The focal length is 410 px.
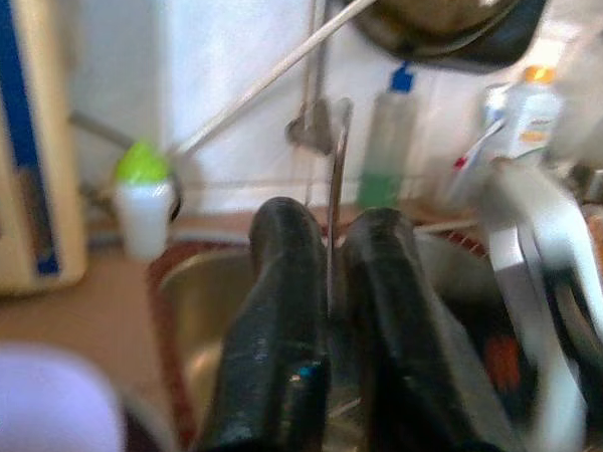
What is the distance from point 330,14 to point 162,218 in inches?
12.13

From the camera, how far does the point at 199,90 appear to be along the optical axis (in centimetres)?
46.3

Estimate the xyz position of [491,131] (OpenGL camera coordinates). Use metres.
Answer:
(0.269, 0.134, -0.566)

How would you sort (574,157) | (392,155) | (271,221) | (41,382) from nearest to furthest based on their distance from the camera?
(271,221), (41,382), (392,155), (574,157)

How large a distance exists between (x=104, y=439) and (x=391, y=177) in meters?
0.475

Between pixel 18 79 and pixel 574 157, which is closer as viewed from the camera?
pixel 18 79

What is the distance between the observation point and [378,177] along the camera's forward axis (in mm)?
569

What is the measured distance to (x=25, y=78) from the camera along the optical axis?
253mm

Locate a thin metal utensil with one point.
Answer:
(336, 197)

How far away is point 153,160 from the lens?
38.0 cm

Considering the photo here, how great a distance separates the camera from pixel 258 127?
513 mm

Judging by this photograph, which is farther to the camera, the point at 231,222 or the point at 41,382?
the point at 231,222

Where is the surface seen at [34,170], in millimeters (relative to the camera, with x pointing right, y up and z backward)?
(-183, 38, -276)

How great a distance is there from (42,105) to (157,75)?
0.194 metres

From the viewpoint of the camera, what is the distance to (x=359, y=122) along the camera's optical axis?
0.580 meters

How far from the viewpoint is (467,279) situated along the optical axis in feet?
1.785

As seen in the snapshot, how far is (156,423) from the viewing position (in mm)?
214

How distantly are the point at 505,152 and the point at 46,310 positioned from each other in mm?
622
